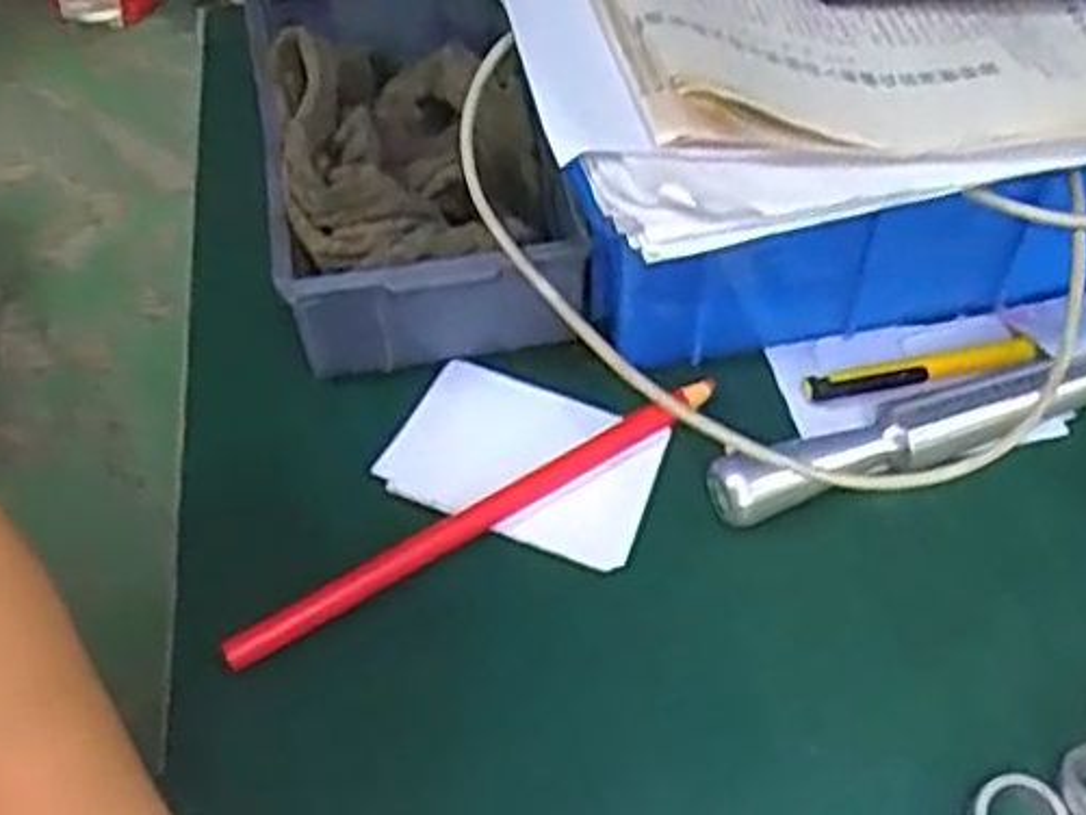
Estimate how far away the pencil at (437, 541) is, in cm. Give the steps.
Edges: (224, 660), (714, 385)
Actual size across the view ≈ 17.2 cm
Apparent size = √((714 - 224)² + (660 - 385)²) = 562 px
Focal length ≈ 1260 px
Distance from the camera = focal length × actual size / apparent size = 1260 × 17.2 / 562 = 38.6 cm
